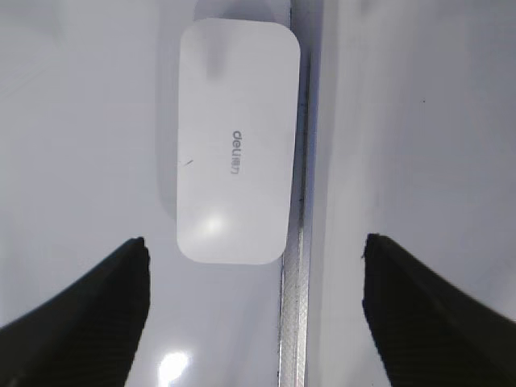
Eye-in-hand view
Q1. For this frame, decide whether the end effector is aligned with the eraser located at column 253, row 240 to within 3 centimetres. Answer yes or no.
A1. No

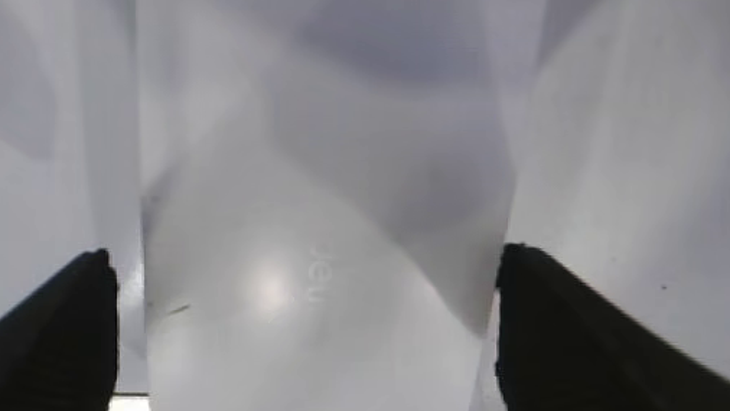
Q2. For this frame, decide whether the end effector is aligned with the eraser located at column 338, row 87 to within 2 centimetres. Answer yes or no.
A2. No

